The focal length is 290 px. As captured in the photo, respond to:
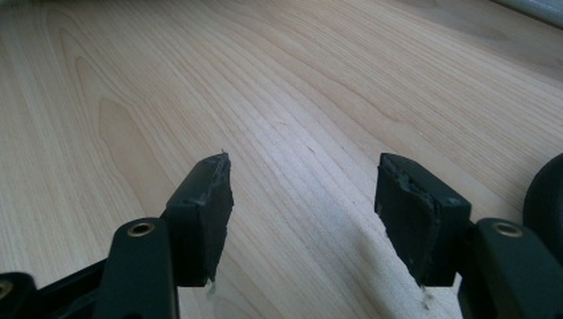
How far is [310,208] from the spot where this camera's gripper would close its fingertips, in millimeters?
36

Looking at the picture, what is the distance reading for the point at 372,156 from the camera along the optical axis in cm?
15.2

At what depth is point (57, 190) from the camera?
0.554 feet

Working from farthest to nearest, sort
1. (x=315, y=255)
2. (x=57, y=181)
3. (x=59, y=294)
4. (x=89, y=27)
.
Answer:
(x=89, y=27) → (x=57, y=181) → (x=315, y=255) → (x=59, y=294)

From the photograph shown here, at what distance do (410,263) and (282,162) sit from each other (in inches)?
3.53

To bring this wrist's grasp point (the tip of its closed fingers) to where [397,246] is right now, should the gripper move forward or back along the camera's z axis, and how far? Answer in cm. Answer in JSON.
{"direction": "back", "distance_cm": 2.5}

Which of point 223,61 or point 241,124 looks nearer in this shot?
point 241,124

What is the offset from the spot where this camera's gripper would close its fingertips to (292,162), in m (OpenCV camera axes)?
(-0.002, -0.004, 0.045)

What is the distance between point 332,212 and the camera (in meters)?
0.141

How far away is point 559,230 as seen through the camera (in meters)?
0.106

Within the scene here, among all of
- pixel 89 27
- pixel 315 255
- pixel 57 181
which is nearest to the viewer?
pixel 315 255

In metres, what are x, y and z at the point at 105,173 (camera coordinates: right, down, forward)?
(-0.104, 0.009, 0.170)

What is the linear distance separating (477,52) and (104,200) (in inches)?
9.38

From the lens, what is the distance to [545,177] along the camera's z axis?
0.119 metres

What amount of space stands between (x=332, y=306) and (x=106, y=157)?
0.502 ft

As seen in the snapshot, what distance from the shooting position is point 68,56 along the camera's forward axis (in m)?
0.229

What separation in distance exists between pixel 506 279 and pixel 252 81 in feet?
0.546

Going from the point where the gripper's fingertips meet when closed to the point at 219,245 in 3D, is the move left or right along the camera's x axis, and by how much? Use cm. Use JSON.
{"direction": "left", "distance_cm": 2.6}

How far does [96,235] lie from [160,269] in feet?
0.402

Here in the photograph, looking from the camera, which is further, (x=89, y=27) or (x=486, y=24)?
(x=89, y=27)

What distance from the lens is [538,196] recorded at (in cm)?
11.7

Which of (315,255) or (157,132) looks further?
(157,132)

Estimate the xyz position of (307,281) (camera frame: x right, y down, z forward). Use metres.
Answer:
(0.012, 0.054, 0.128)

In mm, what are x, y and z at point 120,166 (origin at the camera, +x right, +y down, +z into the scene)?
(-96, 5, 171)

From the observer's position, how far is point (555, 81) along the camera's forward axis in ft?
0.523

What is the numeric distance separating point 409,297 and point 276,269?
2.26 inches

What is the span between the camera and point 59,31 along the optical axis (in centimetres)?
24.8
